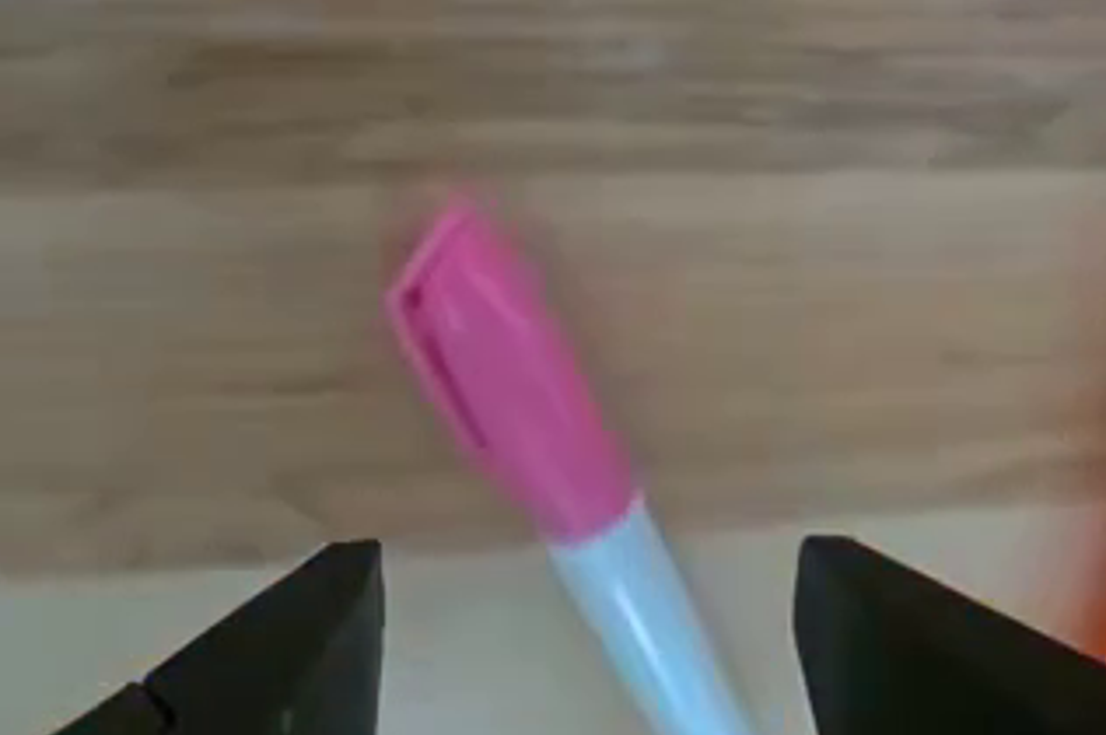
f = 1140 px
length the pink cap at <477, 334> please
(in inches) Approximately 1.5 inches
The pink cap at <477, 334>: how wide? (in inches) Approximately 0.6 inches
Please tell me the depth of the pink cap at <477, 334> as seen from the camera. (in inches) Approximately 4.6 inches
